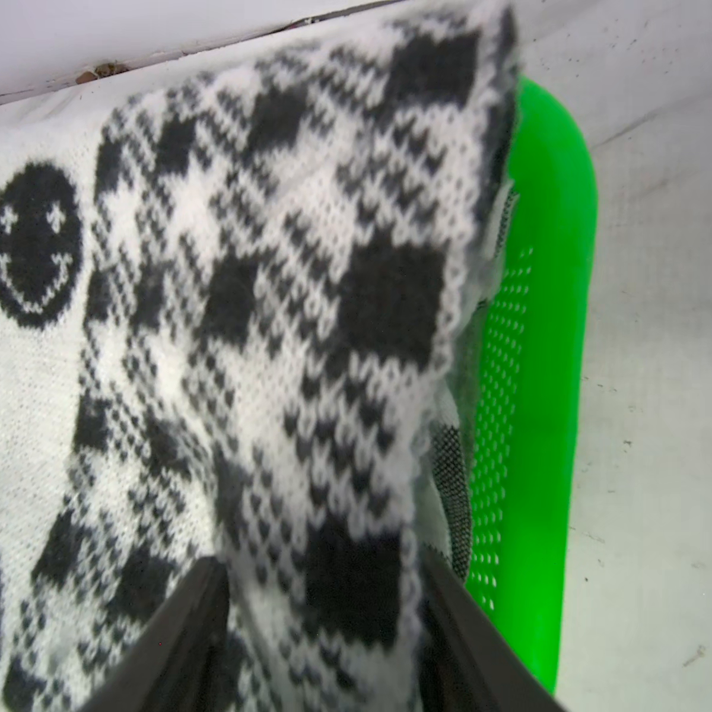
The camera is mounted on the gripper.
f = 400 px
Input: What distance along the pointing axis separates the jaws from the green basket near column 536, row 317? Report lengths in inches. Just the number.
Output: 2.7
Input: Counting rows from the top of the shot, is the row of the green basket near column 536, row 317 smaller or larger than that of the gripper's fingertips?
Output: smaller
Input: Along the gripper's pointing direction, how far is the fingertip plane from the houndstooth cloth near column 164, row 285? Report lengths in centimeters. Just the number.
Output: 4.9
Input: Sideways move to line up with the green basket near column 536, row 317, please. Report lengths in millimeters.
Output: right: 77
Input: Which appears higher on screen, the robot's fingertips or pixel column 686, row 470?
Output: pixel column 686, row 470
